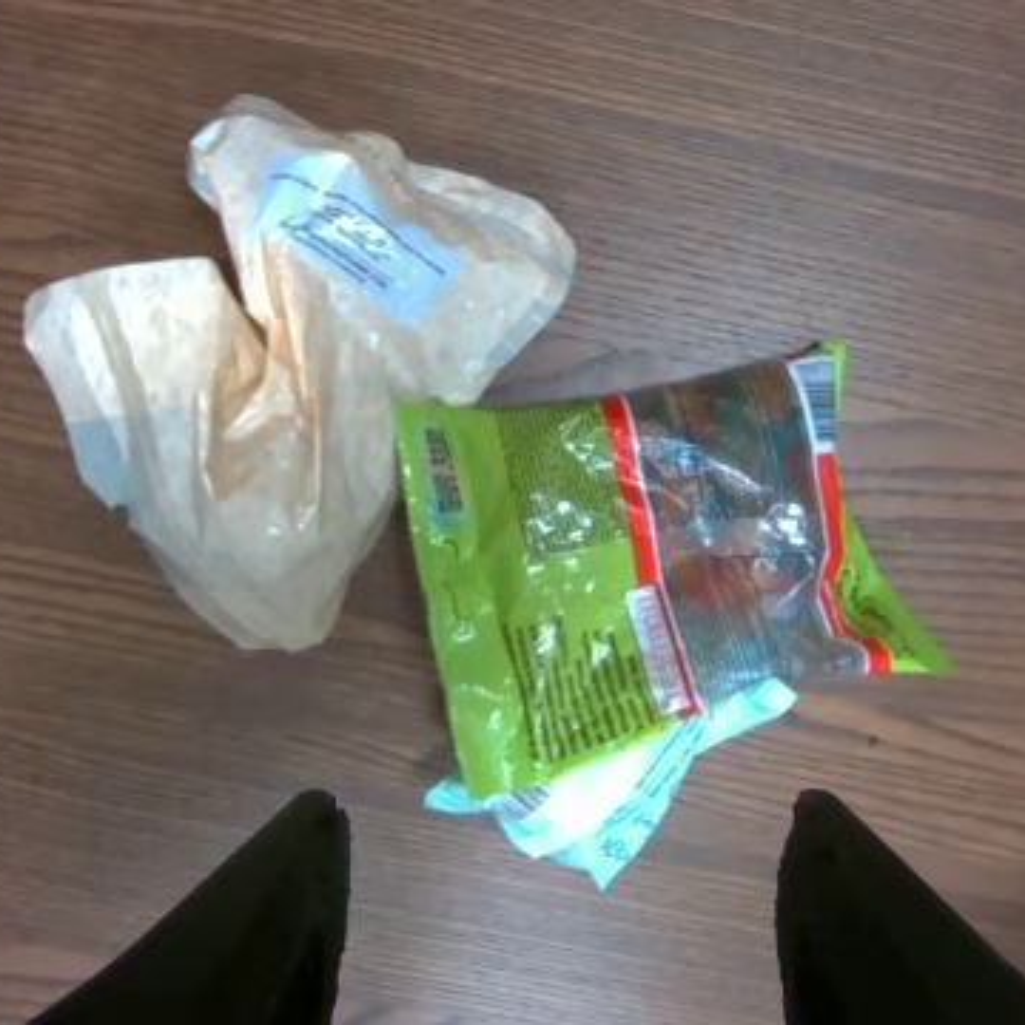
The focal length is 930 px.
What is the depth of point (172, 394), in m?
0.29
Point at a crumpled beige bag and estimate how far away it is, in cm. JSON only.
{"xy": [280, 374], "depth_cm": 30.2}
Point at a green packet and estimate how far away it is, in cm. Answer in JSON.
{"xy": [633, 570], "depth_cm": 33.7}
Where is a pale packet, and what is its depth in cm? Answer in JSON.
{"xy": [590, 812], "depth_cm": 33.7}
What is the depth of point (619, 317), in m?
0.37
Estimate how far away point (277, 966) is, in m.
0.07
